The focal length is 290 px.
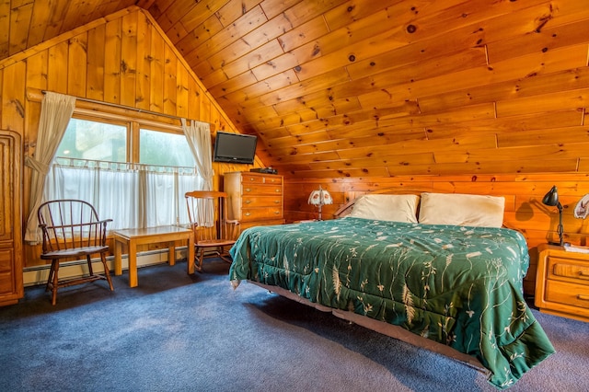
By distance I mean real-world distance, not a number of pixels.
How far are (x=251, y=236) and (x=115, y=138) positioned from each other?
85.6 inches

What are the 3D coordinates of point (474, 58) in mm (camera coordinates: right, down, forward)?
(1367, -1045, 2209)

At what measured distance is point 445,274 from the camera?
138 centimetres

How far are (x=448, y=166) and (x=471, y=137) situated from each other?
441 millimetres

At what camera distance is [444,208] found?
2889 mm

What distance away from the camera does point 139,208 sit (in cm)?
344

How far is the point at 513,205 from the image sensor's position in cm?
282

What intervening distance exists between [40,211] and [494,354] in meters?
3.56

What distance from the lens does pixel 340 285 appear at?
1.75 meters

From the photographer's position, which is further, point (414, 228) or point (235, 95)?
point (235, 95)

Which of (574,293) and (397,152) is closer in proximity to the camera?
(574,293)

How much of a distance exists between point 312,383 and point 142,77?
11.8ft

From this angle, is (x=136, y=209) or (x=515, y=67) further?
(x=136, y=209)

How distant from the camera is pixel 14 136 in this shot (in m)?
2.21

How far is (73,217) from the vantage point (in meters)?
2.99

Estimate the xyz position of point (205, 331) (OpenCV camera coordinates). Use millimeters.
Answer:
(-585, 894, 1915)

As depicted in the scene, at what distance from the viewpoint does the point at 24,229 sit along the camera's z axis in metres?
2.73

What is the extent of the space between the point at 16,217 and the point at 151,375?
1.80 meters

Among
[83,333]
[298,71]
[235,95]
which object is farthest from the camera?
[235,95]

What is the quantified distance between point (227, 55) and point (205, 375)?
3.17 meters

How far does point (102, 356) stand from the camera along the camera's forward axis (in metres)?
1.62

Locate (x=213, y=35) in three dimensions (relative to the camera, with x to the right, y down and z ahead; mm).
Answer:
(-892, -1779, 3221)

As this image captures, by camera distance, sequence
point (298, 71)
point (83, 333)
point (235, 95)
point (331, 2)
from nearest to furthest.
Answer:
1. point (83, 333)
2. point (331, 2)
3. point (298, 71)
4. point (235, 95)
